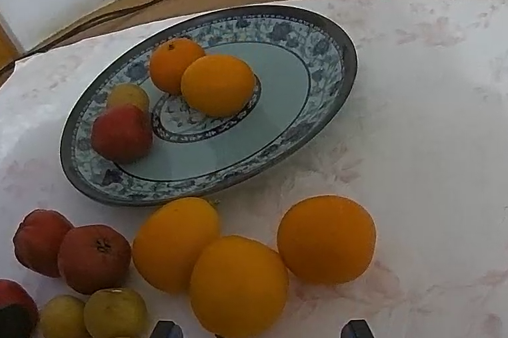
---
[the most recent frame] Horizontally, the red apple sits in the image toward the left.
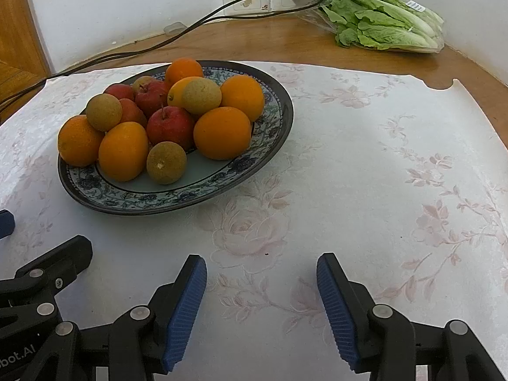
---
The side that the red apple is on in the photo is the left.
